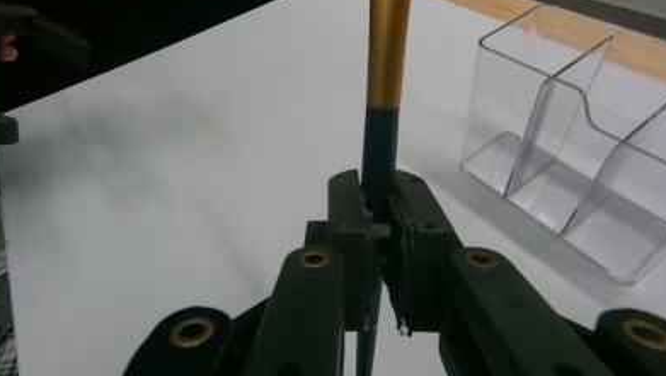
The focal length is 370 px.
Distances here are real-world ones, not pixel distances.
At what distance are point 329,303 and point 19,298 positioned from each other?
301 millimetres

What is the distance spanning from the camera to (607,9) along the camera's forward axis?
138.6 centimetres

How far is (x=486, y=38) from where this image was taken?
0.20 m

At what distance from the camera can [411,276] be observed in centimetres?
7.6

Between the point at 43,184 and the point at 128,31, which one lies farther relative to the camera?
the point at 128,31

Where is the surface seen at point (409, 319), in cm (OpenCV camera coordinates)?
(1.6, 2.8, 7.8)

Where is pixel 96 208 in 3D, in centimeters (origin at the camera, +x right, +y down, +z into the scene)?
(-19.3, 1.7, 30.3)

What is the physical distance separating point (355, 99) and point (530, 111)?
7.05 inches

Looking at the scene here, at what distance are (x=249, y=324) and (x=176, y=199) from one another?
25.8 cm

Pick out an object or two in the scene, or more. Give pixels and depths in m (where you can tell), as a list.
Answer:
- gold ferrule (390, 39): 0.076 m
- clear plastic organizer (574, 152)
- black handle (380, 148): 0.090 m

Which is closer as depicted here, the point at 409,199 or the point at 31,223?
the point at 409,199

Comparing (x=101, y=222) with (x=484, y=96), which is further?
(x=101, y=222)

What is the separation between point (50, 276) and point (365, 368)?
0.866ft

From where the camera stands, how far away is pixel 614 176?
0.571 ft

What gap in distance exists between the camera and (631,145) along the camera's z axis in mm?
159

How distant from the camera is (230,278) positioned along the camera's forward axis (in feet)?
0.81

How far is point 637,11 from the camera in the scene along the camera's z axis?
132.1 cm

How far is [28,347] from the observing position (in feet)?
0.77
